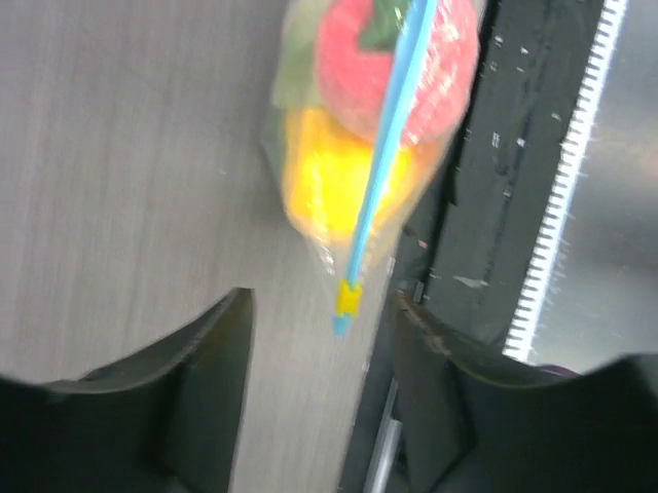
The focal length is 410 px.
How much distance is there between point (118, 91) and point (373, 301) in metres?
0.293

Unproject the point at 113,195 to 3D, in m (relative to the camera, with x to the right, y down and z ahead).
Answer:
(-0.187, -0.046, 0.347)

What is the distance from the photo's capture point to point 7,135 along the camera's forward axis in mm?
329

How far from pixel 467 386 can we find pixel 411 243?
0.332 metres

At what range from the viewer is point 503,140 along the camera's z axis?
393 millimetres

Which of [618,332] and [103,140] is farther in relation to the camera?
[618,332]

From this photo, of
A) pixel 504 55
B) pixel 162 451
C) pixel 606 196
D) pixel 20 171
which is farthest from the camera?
pixel 606 196

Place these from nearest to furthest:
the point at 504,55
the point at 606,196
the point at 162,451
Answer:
the point at 162,451
the point at 504,55
the point at 606,196

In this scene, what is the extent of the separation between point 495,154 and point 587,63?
131 mm

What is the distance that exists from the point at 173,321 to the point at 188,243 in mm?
73

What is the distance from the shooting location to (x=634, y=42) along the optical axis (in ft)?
1.315

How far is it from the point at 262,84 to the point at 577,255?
0.358 m

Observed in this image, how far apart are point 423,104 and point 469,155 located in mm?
242

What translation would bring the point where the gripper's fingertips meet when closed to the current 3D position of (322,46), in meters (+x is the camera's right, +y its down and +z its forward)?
(0.000, -0.106, 0.024)

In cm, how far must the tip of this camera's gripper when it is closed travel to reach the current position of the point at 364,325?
25.5

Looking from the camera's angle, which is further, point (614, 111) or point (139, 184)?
point (614, 111)

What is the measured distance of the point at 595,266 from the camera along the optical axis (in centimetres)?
42.4

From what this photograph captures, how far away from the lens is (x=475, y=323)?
0.410 meters

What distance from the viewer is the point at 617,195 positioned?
418mm

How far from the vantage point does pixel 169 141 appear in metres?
0.348

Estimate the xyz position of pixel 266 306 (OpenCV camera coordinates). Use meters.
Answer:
(-0.059, 0.054, 0.379)

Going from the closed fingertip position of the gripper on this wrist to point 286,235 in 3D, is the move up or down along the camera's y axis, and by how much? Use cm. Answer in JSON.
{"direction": "up", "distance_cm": 3.0}

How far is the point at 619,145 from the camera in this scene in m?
0.412

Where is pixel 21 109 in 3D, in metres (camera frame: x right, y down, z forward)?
(-0.254, -0.115, 0.328)

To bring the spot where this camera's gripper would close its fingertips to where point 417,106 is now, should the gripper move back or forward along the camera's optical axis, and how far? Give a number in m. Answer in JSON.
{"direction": "forward", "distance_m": 0.019}

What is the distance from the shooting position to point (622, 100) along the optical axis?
1.333 ft
